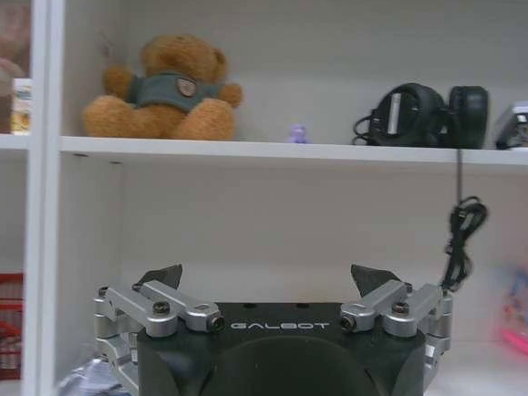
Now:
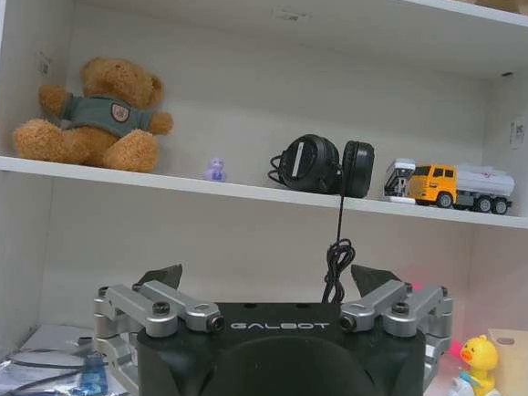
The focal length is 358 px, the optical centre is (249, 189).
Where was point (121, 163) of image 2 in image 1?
[196, 136]
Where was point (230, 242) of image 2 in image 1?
[313, 224]
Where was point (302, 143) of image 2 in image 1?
[398, 95]
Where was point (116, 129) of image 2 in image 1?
[184, 104]
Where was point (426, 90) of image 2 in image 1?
out of view
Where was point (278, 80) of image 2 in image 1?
[351, 39]
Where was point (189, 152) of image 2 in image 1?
[260, 129]
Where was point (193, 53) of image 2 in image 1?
[255, 21]
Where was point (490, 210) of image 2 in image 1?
out of view
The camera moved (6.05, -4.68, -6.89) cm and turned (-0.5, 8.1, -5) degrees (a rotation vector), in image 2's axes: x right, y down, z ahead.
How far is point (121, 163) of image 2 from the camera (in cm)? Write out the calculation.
Same point in image 1: (196, 136)
Lens distortion: small
Corrected for the turn = (196, 136) rotated by (0.5, -8.1, 5) degrees = (148, 124)
Disparity in y = 124 − 163 = -39 px
Pixels from centre = 124 − 189 = -65 px
Depth = (focal length × move down − pixels from centre × move ahead) ÷ disparity = (358 × (-4.68) − (-65) × (-6.89)) ÷ (-39) = (-1675.44 − 447.85) ÷ (-39) = -2123.29 ÷ (-39) = 54.4 cm
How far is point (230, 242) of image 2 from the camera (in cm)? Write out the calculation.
Same point in image 1: (313, 224)
Lens distortion: small
Corrected for the turn = (313, 224) rotated by (0.5, -8.1, 5) degrees = (259, 224)
Disparity in x = 259 − 230 = 29 px
Pixels from centre = 259 − 249 = 10 px
Depth = (focal length × move right − pixels from centre × move ahead) ÷ disparity = (358 × 6.05 − 10 × (-6.89)) ÷ 29 = (2165.9 − (-68.9)) ÷ 29 = 2234.8 ÷ 29 = 77.1 cm
